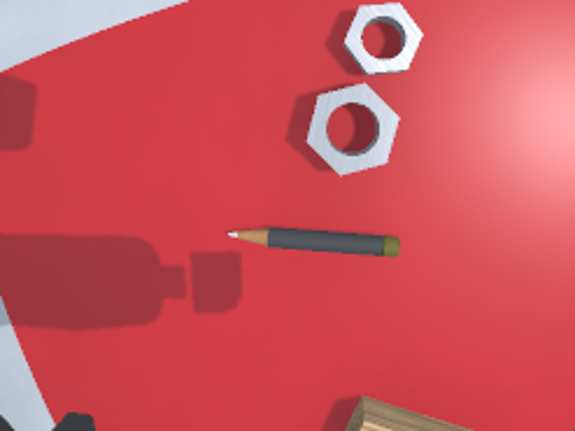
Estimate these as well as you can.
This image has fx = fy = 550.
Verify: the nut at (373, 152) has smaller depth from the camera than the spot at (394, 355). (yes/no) yes
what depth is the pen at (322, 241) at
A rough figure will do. approx. 27 centimeters
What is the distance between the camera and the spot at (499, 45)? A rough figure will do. approx. 26 centimeters
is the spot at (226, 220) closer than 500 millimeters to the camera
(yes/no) yes
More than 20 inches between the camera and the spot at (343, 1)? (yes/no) no
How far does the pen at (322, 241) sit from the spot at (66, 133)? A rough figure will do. approx. 15 centimeters
